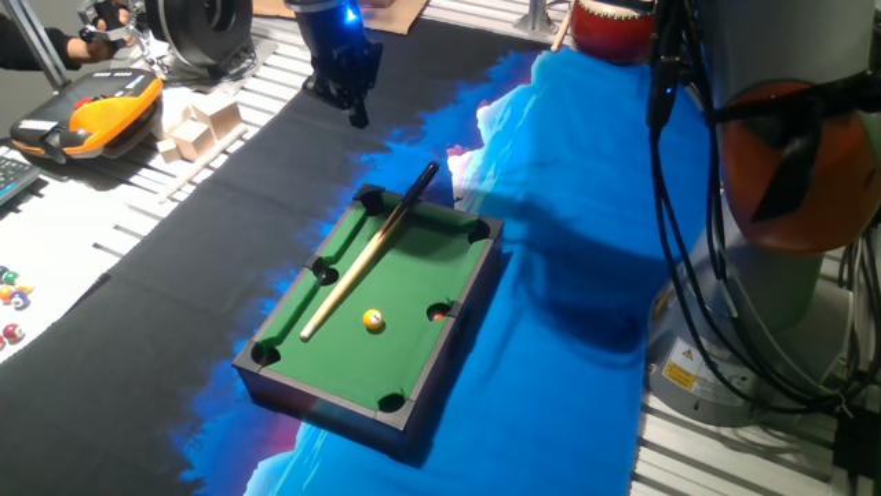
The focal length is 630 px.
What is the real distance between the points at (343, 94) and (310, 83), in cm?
6.5
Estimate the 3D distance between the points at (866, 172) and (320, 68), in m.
0.55
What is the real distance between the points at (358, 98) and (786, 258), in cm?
52.8
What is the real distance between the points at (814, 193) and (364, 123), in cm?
53.3
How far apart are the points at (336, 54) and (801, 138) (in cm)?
50.2
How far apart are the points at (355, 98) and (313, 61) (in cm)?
7.5
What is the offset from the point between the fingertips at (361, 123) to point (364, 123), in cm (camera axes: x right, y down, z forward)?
0.5, 0.2, -1.1
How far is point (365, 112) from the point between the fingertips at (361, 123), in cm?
2.1
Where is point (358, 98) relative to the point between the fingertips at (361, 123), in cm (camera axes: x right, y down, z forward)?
0.0, -2.7, -2.7
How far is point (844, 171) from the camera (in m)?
0.46
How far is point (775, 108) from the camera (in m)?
0.47
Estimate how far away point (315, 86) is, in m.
0.74
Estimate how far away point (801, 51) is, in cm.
44.7
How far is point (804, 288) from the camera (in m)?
0.53
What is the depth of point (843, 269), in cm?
49.9
